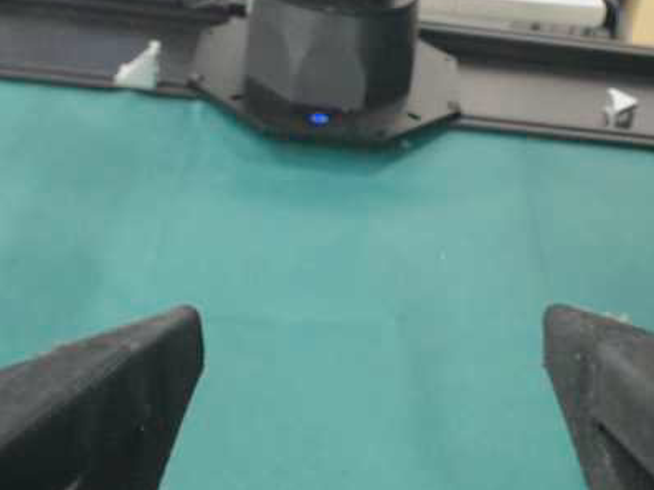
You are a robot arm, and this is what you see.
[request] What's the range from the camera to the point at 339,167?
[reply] 71.8cm.
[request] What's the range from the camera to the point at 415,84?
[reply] 78.3cm.
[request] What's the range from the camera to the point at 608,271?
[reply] 65.6cm.
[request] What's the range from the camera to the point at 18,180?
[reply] 66.1cm.
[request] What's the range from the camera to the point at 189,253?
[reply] 62.3cm.
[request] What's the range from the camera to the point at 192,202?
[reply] 66.6cm.
